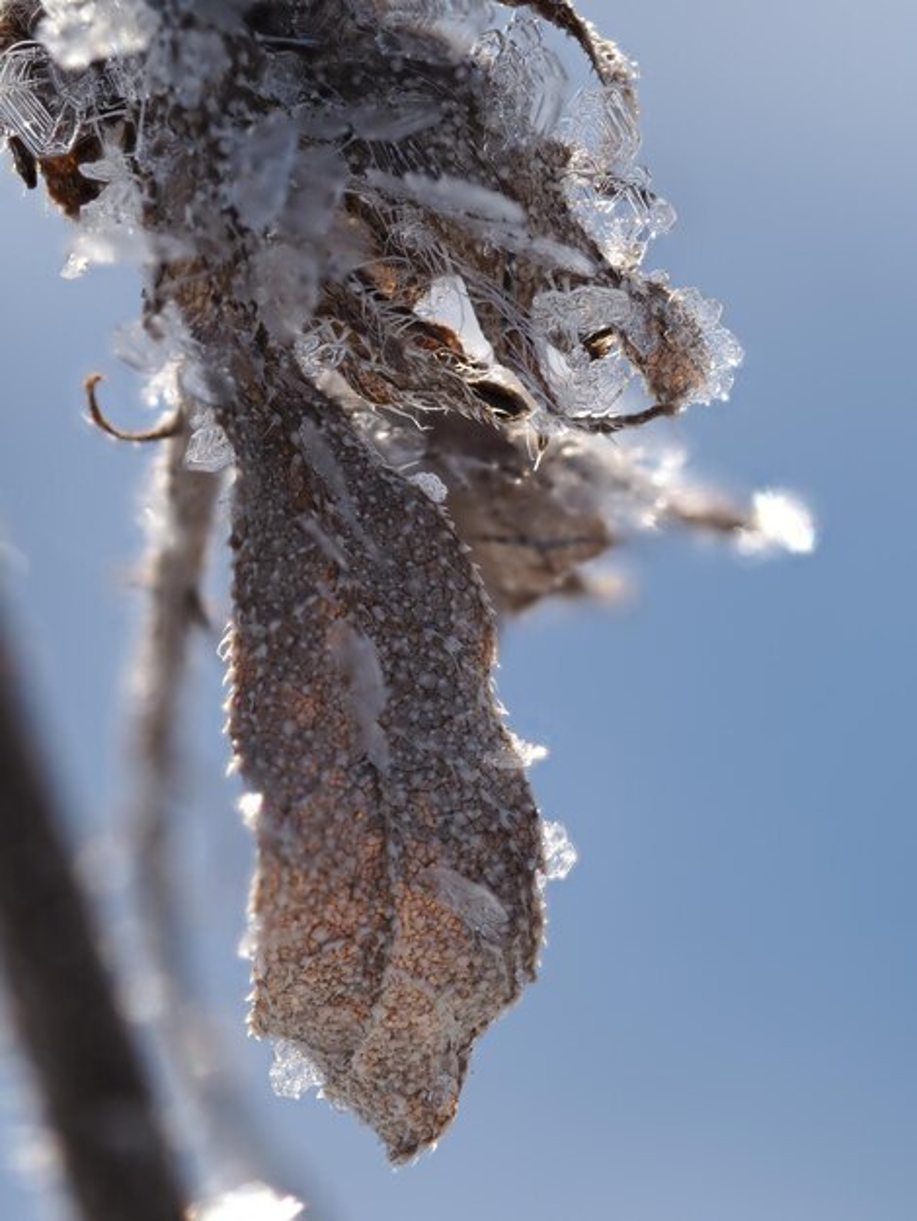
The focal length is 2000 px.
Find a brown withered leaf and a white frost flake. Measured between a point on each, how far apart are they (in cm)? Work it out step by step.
Brown withered leaf: at (373, 773), depth ≈ 5.2 cm
White frost flake: at (361, 687), depth ≈ 5.2 cm
Difference in the image plane ≈ 0.2 cm
Depth difference = 5.2 - 5.2 = 0.0 cm
Distance = √(difference in the image plane² + depth difference²) = √(0.2² + 0.0²) = 0.2 cm
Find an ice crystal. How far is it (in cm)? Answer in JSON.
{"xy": [521, 80], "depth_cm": 5.4}
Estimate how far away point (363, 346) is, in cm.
5.5
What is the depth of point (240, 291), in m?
0.05
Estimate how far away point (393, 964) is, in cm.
5.2
